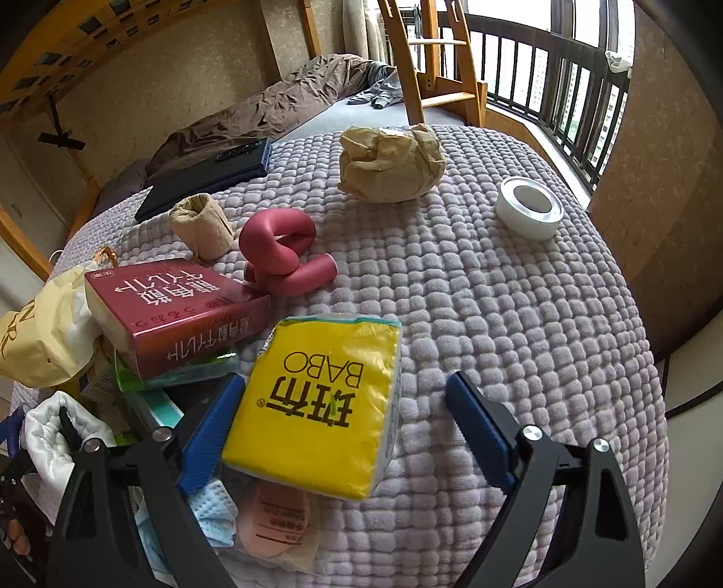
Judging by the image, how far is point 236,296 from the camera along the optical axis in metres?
0.12

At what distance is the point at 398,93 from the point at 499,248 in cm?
152.2

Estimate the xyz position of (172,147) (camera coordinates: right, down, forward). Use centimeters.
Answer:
(-105.4, -93.9, 122.2)

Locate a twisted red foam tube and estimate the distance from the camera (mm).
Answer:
(283, 253), 120 mm

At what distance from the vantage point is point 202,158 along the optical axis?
3.610 ft

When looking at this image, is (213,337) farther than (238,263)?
No

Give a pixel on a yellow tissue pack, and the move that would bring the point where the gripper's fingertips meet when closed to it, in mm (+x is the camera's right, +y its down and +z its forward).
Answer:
[321,407], offset (-10, -4, -45)

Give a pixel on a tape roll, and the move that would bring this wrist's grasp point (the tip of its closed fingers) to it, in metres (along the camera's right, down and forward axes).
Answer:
[529, 212], offset (0.110, -0.093, 0.010)

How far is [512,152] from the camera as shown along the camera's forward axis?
7.88 inches

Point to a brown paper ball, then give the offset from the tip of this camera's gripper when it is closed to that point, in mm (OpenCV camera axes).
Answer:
(390, 163), offset (24, -120, 19)

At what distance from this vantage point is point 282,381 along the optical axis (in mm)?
91

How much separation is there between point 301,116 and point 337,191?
1.46 m

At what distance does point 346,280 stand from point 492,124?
6.380 feet

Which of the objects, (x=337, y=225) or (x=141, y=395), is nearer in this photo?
(x=141, y=395)

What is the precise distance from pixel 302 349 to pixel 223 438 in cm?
4.3

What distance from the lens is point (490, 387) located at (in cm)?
10.8

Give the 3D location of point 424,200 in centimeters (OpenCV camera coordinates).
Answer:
(5.2, -7.1, 17.5)

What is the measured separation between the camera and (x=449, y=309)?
132 mm

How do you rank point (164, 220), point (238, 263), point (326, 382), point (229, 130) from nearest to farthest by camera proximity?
point (326, 382)
point (238, 263)
point (164, 220)
point (229, 130)

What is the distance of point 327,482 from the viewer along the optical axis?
0.07 m

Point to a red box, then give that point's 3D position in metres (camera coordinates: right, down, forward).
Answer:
(176, 317), at (-0.065, 0.005, 0.091)

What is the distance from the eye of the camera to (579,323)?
113 mm
